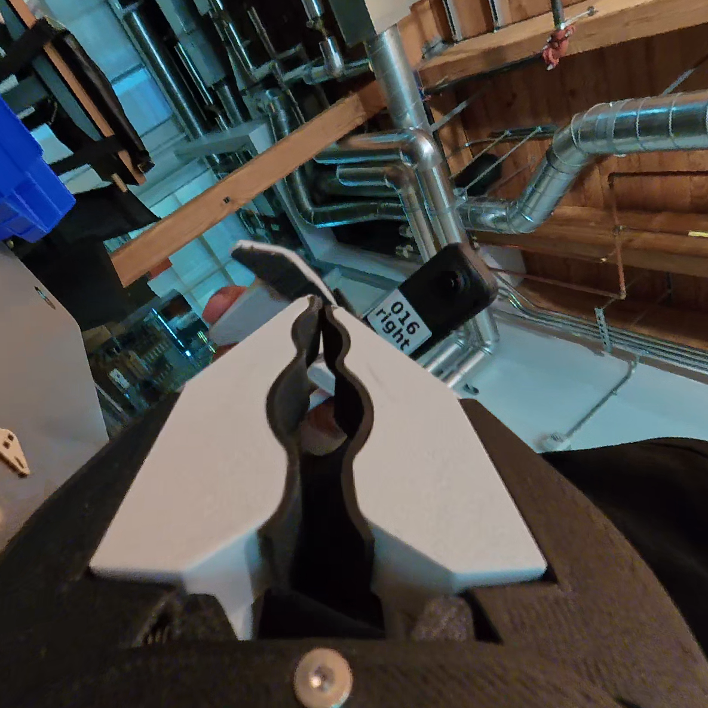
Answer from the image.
**Question:** The spot at pixel 381,370 is how far from the camera? (in mm) Just the number.
**Answer:** 104

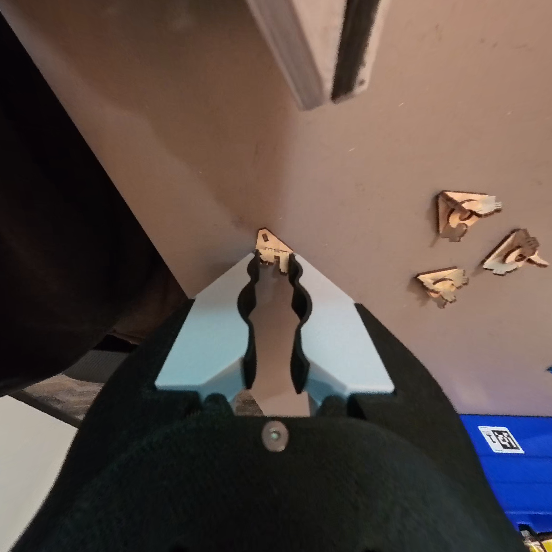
**Question:** The spot at pixel 260,100 is how far from the camera? (in mm) Just the number.
**Answer:** 111

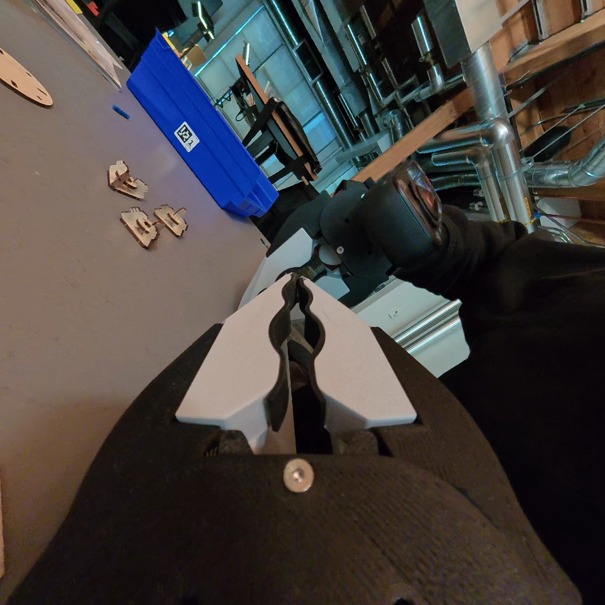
**Question:** The spot at pixel 113,100 is how far from the camera? (in mm) Just the number.
**Answer:** 349

